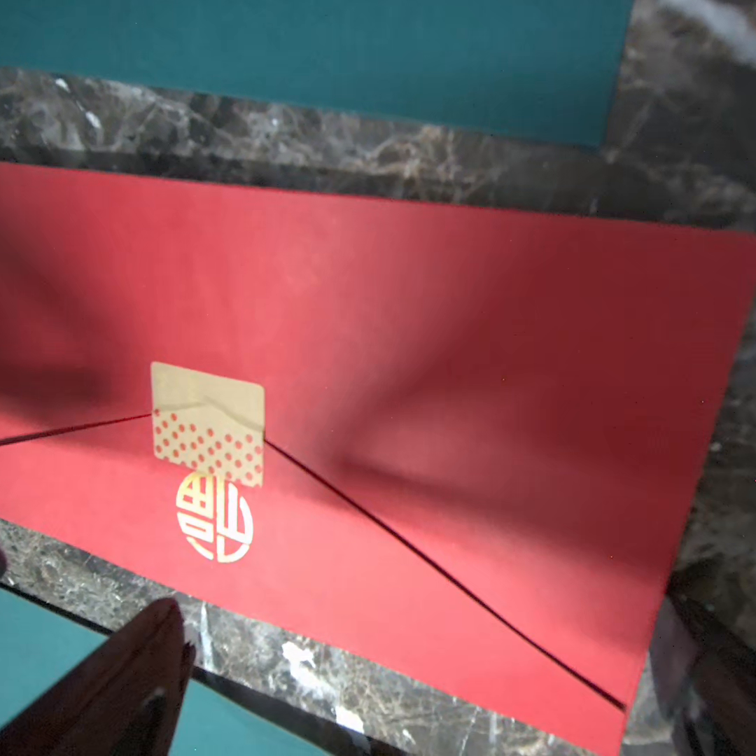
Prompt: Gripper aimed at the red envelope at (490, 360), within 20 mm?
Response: Nope.

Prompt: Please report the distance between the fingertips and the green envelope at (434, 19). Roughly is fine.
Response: 106 mm.

